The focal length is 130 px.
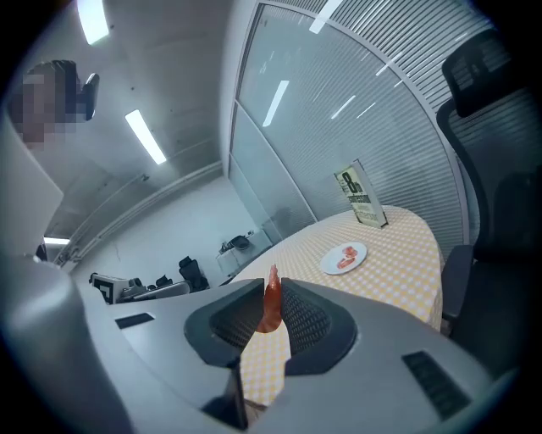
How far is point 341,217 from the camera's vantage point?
73.4 cm

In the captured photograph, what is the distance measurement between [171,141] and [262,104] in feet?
7.84

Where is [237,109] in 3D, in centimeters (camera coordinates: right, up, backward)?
(-43.2, 134.9, -132.5)

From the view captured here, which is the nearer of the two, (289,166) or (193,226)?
(289,166)

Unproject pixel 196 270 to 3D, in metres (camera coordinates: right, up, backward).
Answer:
(-1.671, -1.218, -2.470)

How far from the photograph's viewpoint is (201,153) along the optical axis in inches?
109.09

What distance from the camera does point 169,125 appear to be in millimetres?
1797

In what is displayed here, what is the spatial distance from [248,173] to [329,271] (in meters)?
1.97

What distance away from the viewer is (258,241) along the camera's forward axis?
2.85 m

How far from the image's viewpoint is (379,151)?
508 mm

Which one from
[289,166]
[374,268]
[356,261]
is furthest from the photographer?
[289,166]

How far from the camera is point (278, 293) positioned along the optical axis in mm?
99

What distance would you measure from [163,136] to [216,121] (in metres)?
1.18

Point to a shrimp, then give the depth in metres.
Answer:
[272, 311], 0.096 metres

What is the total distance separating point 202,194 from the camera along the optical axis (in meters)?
3.08

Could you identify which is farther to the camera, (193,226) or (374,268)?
(193,226)

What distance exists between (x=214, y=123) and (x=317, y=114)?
2252 millimetres

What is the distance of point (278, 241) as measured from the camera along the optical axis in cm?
249.3
